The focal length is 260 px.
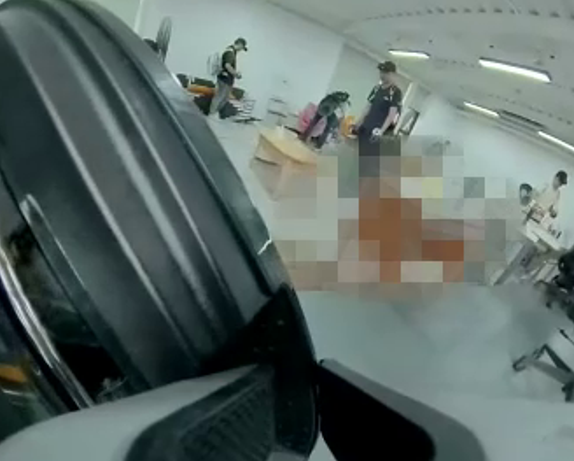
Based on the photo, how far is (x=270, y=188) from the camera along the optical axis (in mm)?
2682

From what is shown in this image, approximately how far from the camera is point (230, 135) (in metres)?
4.069

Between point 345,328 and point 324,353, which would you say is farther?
point 345,328

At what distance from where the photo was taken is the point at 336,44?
209.66 inches

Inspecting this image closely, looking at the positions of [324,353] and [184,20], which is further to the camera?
[184,20]

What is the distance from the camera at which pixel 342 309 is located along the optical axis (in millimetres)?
1021

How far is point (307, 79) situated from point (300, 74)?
206 millimetres

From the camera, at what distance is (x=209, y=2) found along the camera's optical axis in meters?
4.184

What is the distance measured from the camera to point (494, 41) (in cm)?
276.6

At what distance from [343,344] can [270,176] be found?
2.365m

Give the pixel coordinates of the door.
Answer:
[109,198]

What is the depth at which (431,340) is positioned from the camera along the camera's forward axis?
102.3cm

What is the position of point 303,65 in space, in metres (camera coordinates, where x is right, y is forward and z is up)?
(0.366, 5.362, 3.679)

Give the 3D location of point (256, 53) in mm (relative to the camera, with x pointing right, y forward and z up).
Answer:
(-645, 4971, 3731)

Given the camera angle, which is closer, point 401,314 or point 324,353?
point 324,353

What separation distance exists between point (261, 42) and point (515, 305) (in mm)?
6033

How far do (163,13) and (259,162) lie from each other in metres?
3.998

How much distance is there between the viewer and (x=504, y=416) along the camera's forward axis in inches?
29.36
